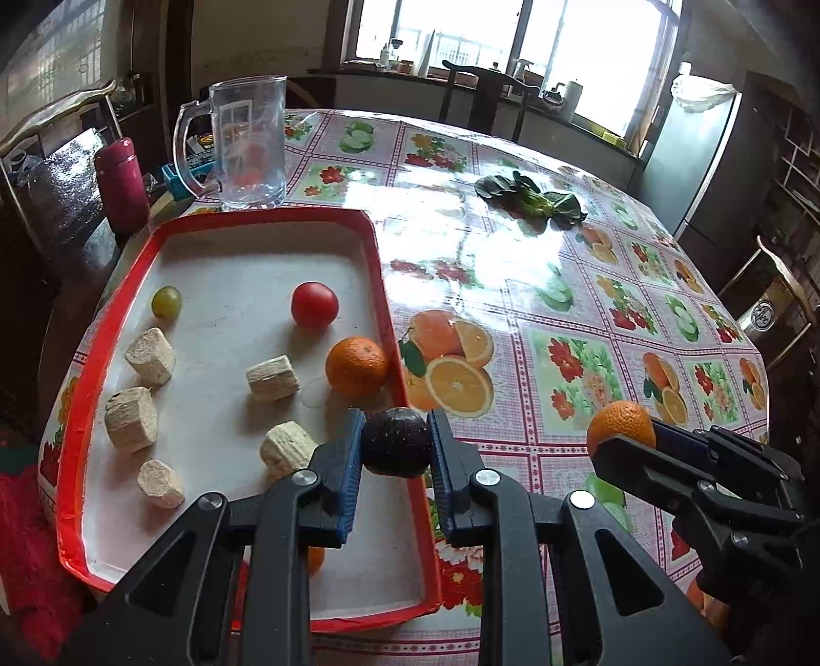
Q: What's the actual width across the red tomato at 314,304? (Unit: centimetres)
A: 3.1 centimetres
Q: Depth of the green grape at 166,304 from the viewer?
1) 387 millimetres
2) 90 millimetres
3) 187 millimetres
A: 3
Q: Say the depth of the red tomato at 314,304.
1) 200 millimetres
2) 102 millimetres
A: 1
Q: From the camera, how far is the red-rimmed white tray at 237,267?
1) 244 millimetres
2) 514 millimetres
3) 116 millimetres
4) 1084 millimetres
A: 1
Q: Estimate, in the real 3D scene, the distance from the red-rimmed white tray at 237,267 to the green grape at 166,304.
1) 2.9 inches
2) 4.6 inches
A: 1
